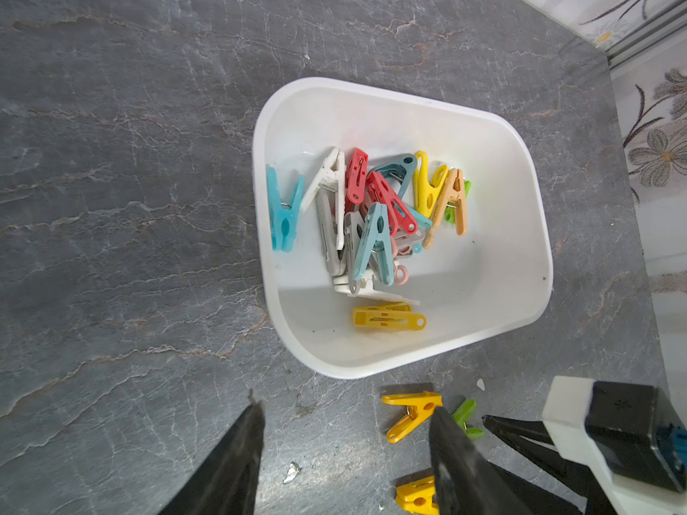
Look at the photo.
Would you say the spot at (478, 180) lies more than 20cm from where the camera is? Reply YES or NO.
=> YES
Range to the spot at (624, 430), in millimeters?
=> approx. 127mm
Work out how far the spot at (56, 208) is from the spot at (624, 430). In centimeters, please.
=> approx. 30.0cm
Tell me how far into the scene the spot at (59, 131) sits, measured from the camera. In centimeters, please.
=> approx. 16.4cm
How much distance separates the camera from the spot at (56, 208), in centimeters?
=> approx. 15.9cm
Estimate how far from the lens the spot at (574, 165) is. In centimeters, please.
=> approx. 41.9cm
